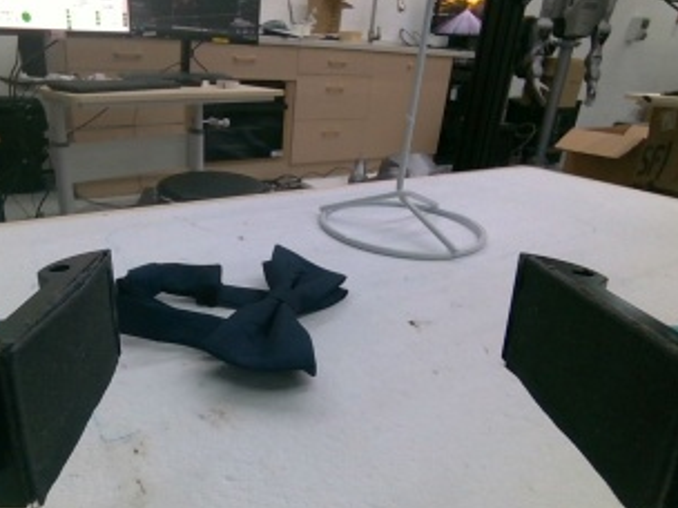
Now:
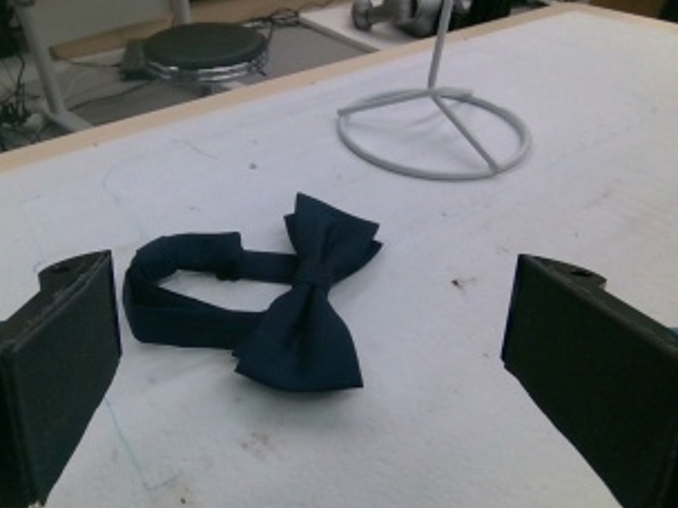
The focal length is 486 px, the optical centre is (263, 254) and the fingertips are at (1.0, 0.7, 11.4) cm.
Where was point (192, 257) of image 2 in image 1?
[176, 281]
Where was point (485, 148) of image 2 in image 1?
[447, 238]
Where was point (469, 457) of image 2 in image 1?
[413, 441]
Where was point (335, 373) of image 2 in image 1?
[294, 357]
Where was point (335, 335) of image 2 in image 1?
[296, 333]
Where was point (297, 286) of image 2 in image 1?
[266, 299]
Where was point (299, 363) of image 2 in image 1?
[262, 349]
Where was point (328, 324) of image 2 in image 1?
[291, 326]
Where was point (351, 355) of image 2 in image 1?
[309, 348]
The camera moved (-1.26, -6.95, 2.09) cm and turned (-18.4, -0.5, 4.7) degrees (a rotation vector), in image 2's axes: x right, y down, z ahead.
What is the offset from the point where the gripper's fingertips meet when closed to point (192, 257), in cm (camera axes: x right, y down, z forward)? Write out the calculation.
Same point in image 1: (176, 281)
Lens distortion: small
Without the rotation = (176, 281) rotated by (18.4, 0.5, -4.7) degrees = (174, 129)
Disparity in y = 129 - 257 = -128 px
Pixels from centre = 129 - 254 = -125 px
Depth = (focal length × move down - pixels from centre × move ahead) / disparity = (486 × (-6.95) - (-125) × 2.09) / (-128) = (-3377.7 - (-261.25)) / (-128) = -3116.45 / (-128) = 24.3 cm
Right of the camera = (x - centre x) × depth / focal length = (192 - 263) × 24.3 / 486 = -3.5 cm
Down from the camera = (y - centre y) × depth / focal length = (257 - 254) × 24.3 / 486 = 0.2 cm
From the fingertips = (right, down, depth) - fingertips = (-3.5, 0.2, 24.3) - (1.0, 0.7, 11.4) = (-4.5, -0.5, 12.9) cm
Between the fingers? no
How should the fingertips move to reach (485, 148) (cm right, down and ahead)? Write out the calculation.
Same point in image 1: (447, 238)
Lens distortion: small
Without the rotation = (447, 238) rotated by (18.4, 0.5, -4.7) degrees = (456, 57)
Disparity in y = 57 - 148 = -91 px
Pixels from centre = 57 - 254 = -197 px
Depth = (focal length × move down - pixels from centre × move ahead) / disparity = (486 × (-6.95) - (-197) × 2.09) / (-91) = (-3377.7 - (-411.73)) / (-91) = -2965.97 / (-91) = 32.6 cm
Right of the camera = (x - centre x) × depth / focal length = (485 - 263) × 32.6 / 486 = 14.9 cm
Down from the camera = (y - centre y) × depth / focal length = (148 - 254) × 32.6 / 486 = -7.1 cm
From the fingertips = (right, down, depth) - fingertips = (14.9, -7.1, 32.6) - (1.0, 0.7, 11.4) = (13.9, -7.8, 21.2) cm
Between the fingers? no
